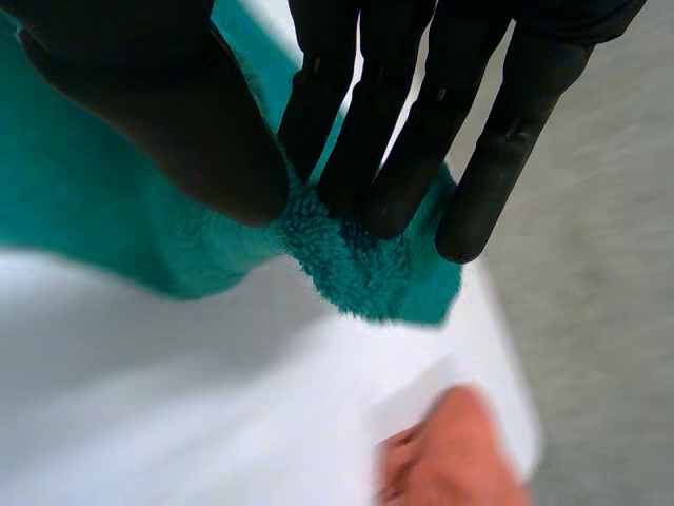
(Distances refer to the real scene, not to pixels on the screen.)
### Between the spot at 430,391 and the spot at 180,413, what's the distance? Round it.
0.31 meters

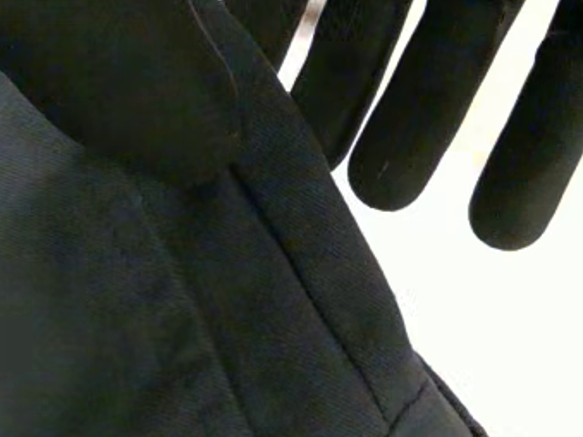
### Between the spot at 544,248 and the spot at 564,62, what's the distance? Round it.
0.55 meters

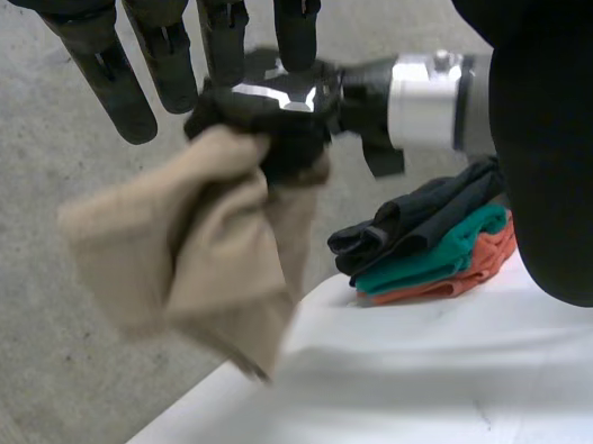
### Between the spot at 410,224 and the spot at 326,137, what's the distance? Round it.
0.28 meters

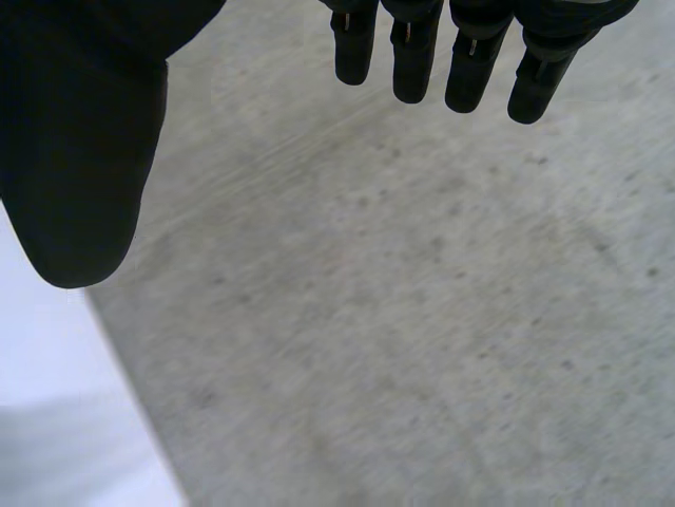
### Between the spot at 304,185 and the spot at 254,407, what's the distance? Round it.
0.27 meters

